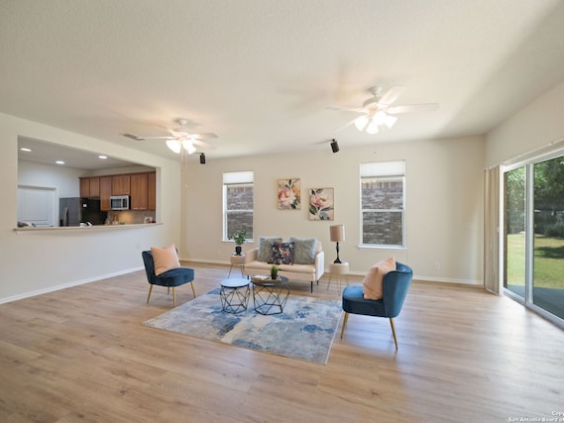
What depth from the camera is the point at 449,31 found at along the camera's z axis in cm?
199

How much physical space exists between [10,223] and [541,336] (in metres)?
7.15

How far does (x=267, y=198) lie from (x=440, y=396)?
4.82m

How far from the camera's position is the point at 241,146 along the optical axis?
5.30m

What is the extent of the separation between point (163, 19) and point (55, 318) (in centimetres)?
370

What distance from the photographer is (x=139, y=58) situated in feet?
7.53

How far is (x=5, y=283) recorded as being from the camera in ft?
11.8

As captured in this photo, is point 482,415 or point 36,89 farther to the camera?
point 36,89

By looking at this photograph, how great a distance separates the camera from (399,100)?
10.6ft

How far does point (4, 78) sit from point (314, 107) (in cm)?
357

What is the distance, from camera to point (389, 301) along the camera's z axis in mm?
2520

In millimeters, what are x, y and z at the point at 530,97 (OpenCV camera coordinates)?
(3151, -1445, 3190)

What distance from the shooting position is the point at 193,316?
3.22 meters

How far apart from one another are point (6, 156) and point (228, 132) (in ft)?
10.9

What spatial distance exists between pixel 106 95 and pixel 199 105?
1.10m

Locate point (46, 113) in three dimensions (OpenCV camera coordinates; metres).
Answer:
(-3.49, -1.45, 3.54)

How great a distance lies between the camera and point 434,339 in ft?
8.79

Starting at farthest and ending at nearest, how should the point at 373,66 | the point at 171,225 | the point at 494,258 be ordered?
the point at 171,225, the point at 494,258, the point at 373,66

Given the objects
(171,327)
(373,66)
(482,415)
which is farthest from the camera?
(171,327)

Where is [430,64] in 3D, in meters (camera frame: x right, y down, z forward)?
(1.45, -1.44, 2.44)

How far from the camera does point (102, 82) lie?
8.86 ft

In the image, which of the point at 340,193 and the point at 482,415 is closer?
the point at 482,415

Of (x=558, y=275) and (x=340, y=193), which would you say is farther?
(x=340, y=193)
